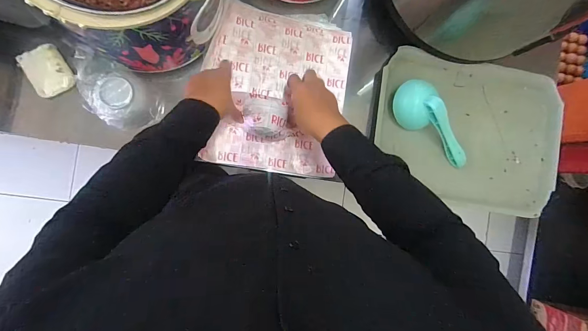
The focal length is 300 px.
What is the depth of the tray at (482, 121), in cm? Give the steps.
Opposite edges: (375, 114), (559, 152)
Physical size ≈ 38.8 cm
Size in pixels = √((559 − 375)² + (152 − 114)²) = 188 px
Depth = focal length × physical size / size in pixels = 300 × 38.8 / 188 = 61.9 cm
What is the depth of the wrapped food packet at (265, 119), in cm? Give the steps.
Opposite edges: (233, 93), (289, 133)
Physical size ≈ 12.7 cm
Size in pixels = √((289 − 233)² + (133 − 93)²) = 69 px
Depth = focal length × physical size / size in pixels = 300 × 12.7 / 69 = 55.2 cm
